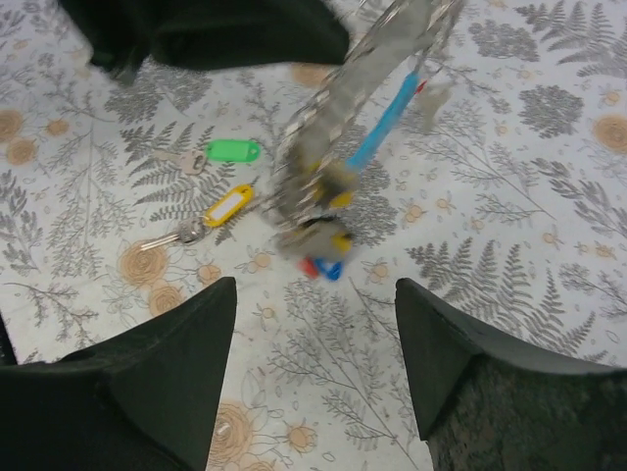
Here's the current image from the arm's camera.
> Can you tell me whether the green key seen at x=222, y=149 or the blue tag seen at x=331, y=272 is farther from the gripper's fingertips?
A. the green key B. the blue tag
A.
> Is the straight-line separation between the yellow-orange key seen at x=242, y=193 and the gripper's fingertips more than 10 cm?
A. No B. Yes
B.
